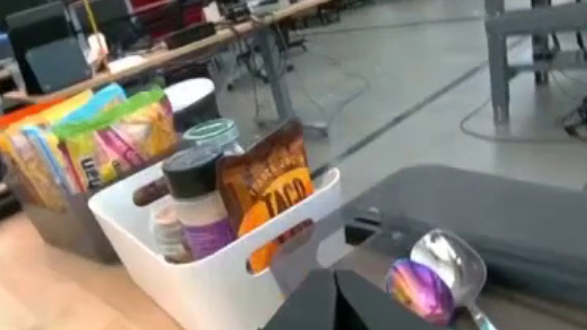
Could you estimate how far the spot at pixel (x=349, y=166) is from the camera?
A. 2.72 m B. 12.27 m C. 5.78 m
A

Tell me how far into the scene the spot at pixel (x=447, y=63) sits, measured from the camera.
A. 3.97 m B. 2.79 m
A

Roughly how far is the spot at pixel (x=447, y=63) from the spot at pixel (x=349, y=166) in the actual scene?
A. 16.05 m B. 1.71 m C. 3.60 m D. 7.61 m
B

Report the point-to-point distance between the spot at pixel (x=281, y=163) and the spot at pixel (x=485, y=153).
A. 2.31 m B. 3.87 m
A

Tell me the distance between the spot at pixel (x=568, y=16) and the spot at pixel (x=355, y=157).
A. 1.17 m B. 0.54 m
A

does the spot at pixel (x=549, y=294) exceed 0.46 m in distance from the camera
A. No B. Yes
A

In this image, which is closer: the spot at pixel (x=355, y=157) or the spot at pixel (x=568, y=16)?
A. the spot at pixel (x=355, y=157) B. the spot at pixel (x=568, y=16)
B

